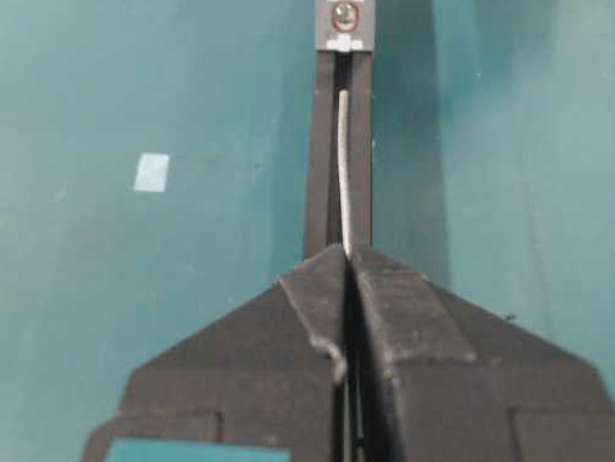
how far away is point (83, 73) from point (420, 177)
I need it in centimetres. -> My estimate is 14 centimetres.
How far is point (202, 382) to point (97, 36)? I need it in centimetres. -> It's about 29 centimetres.
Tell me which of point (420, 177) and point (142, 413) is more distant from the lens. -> That's point (420, 177).
